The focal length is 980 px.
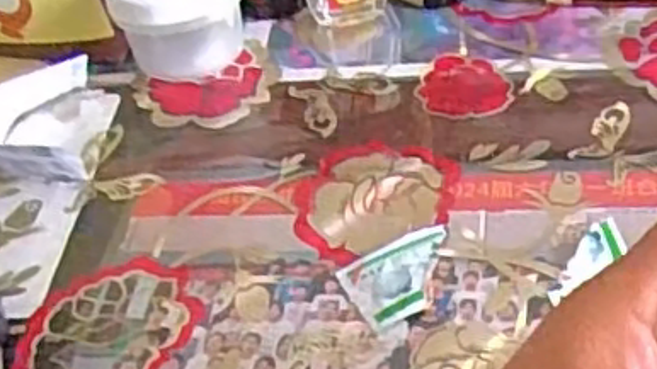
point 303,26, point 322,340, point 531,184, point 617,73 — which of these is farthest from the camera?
point 303,26

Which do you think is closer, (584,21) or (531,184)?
(531,184)

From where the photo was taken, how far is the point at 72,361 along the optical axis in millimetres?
396

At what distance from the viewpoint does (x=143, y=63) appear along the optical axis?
1.732ft

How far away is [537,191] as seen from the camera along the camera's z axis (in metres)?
0.427

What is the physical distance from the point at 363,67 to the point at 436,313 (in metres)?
0.172

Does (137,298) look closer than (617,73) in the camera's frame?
Yes

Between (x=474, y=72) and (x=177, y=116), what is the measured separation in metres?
0.151

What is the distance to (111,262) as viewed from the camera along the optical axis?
43.6cm

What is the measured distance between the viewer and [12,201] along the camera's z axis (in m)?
0.473

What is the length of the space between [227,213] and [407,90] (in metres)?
0.114

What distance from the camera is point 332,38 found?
540 millimetres

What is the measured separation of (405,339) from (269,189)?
0.364 feet

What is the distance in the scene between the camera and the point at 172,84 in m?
0.521

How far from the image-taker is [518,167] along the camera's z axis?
0.440m

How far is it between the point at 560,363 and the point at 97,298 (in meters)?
0.244

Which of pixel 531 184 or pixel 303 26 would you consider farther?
pixel 303 26

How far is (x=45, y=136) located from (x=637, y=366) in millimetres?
356

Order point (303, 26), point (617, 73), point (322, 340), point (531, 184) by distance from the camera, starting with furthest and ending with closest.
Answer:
point (303, 26) > point (617, 73) > point (531, 184) > point (322, 340)

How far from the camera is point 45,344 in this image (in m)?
0.407

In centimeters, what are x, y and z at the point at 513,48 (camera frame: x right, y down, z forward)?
(9.7, -7.1, 50.6)

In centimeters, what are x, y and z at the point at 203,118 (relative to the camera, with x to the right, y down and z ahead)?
(-6.2, -3.3, 49.8)

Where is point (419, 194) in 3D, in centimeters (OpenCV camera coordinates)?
(4.1, 0.5, 43.8)
